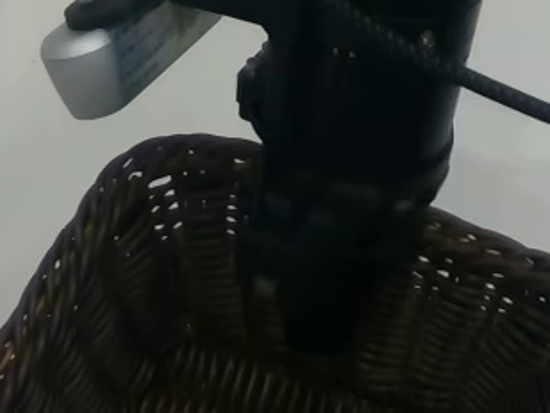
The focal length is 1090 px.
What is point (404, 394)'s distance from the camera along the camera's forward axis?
49.9cm

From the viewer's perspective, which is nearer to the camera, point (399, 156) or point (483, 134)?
point (399, 156)

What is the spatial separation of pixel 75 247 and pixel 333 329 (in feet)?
0.385

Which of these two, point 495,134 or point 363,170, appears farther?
point 495,134

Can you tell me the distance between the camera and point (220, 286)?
0.511 meters

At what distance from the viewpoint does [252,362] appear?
0.529 metres

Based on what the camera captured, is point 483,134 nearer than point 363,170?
No

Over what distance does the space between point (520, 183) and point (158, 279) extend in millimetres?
199

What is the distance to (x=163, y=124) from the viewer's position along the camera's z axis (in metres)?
0.646

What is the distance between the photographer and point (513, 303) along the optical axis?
0.435m

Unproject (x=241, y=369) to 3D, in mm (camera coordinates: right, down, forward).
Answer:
(-16, 79, 528)

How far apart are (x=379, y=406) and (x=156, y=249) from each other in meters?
0.127

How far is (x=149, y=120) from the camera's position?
2.127 feet

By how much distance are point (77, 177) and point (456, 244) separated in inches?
10.71

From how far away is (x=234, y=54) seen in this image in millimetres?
666

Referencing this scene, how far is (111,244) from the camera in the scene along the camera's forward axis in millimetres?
475

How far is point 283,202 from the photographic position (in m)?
0.411

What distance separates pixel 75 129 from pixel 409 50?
0.353 m

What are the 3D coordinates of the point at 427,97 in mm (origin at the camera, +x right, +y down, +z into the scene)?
(49, -35, 359)

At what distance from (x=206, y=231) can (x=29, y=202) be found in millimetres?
175

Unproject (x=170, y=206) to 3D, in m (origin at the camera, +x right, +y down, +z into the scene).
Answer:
(-0.047, 0.000, 0.491)
